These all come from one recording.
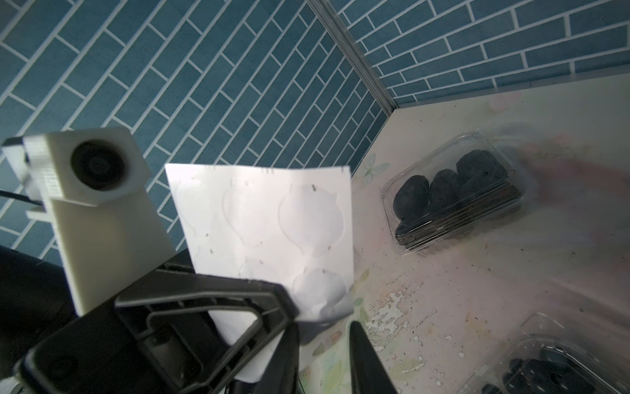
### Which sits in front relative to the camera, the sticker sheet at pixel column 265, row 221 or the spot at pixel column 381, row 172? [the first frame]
The sticker sheet at pixel column 265, row 221 is nearer the lens.

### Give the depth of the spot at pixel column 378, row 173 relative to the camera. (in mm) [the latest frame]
The depth is 626 millimetres.

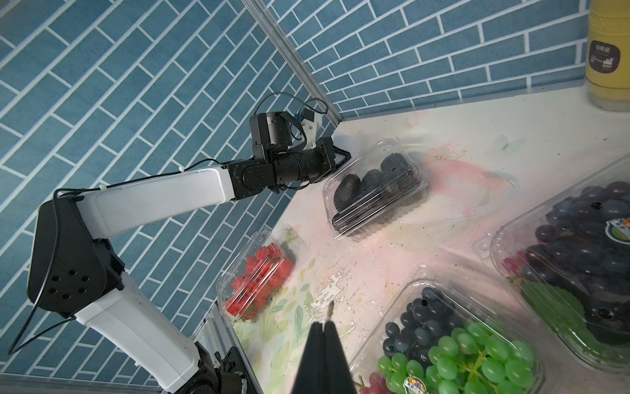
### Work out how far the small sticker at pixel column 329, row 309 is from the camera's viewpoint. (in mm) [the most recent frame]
Approximately 447 millimetres.

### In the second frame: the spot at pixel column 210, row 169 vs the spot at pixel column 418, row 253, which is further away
The more distant is the spot at pixel column 418, row 253.

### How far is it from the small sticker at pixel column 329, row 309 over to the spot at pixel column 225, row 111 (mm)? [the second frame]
573 millimetres

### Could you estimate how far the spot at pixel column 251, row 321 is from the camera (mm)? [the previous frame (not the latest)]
It's about 90 millimetres away.

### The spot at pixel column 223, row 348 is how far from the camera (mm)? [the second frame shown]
Roughly 577 millimetres.

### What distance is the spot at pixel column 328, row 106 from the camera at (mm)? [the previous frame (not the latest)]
685 millimetres from the camera.

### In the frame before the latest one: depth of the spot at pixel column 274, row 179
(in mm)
Its depth is about 73 millimetres.

